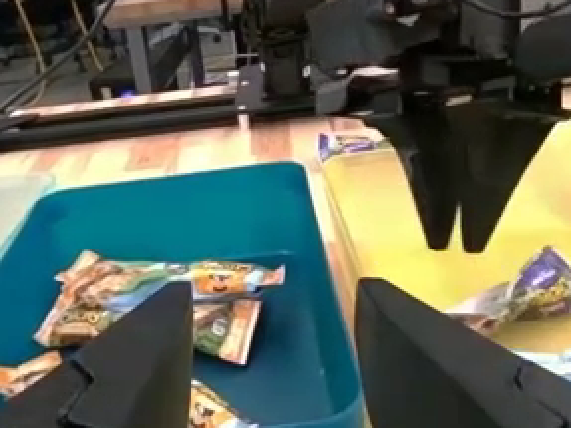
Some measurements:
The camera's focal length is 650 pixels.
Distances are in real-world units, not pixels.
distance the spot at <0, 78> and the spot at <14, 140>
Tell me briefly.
386.4 centimeters
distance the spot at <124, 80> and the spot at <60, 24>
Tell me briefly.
189.0 centimeters
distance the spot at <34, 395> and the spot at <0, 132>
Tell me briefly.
79.2 centimeters
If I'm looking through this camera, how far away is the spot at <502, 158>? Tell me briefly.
That's 32.4 centimeters.
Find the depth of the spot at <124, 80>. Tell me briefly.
Its depth is about 240.1 centimeters.
